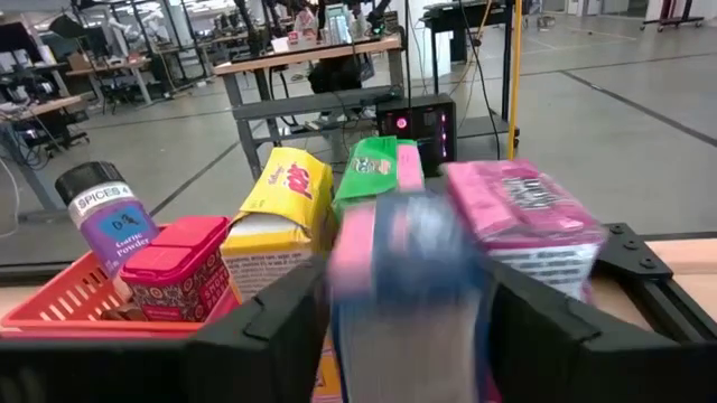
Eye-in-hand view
[request] The magenta-lidded jar stays put; to reach it, must the pink box @ x=521, y=218 move farther from the camera or closer to it?
A) closer B) farther
[reply] B
[request] If someone dragged the spice bottle to the pink box @ x=521, y=218, would that drag bring the object closer to the camera or farther from it?
A) closer B) farther
[reply] A
[request] In comparison with the spice bottle, is the yellow box @ x=280, y=213 positioned left or right in the photo?
A) left B) right
[reply] B
[request] Using the wrist camera's axes, express the position of the yellow box @ x=280, y=213 relative to the green box @ x=375, y=168 as left/right, up/down and forward/back distances.
A) 3.9 centimetres to the left, then 2.2 centimetres up, then 4.3 centimetres back B) 3.9 centimetres to the right, then 2.2 centimetres down, then 4.3 centimetres back C) 3.9 centimetres to the right, then 2.2 centimetres up, then 4.3 centimetres back D) 3.9 centimetres to the left, then 2.2 centimetres down, then 4.3 centimetres back
[reply] D
[request] To reach the pink box @ x=521, y=218, does the yellow box @ x=280, y=213 need to go left or right, judging by the image?
A) right B) left
[reply] A
[request] is the robot's hand on the left or right of the magenta-lidded jar in this shot?
A) left B) right
[reply] B
[request] Can you tell me whether the gripper should move up or down in the image to get closer to the magenta-lidded jar?
A) down B) up
[reply] A
